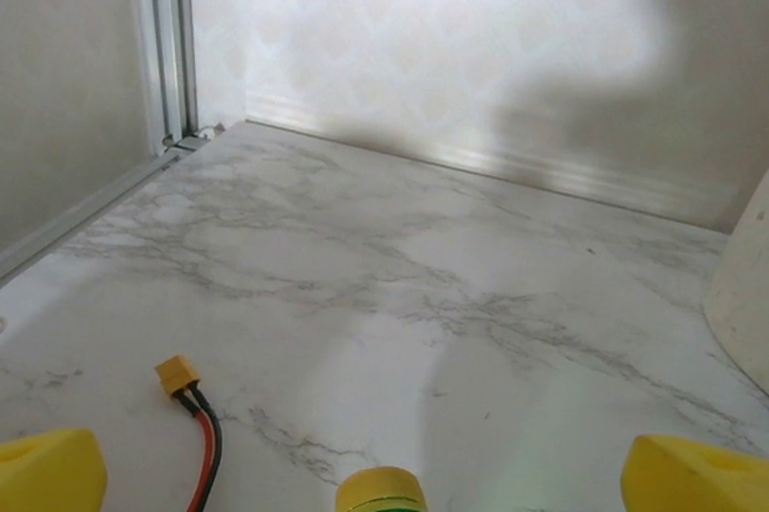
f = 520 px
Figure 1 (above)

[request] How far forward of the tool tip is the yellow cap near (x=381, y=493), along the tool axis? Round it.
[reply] 4 centimetres
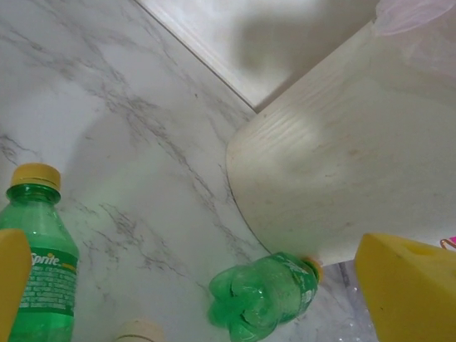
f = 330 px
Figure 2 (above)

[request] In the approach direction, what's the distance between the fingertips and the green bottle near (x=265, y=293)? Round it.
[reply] 11 centimetres
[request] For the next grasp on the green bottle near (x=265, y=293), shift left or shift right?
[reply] right
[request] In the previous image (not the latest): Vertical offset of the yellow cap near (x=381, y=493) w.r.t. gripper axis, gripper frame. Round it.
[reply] 6 centimetres down
